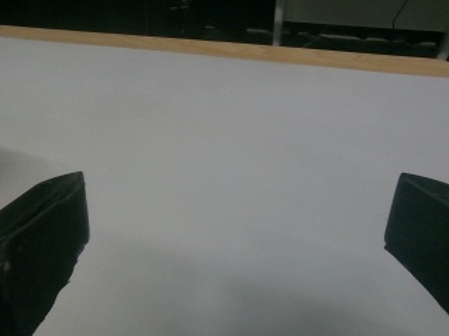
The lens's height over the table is 15.9 cm.
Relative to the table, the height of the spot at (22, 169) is 0.0 cm.
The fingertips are 7.8 cm off the table.
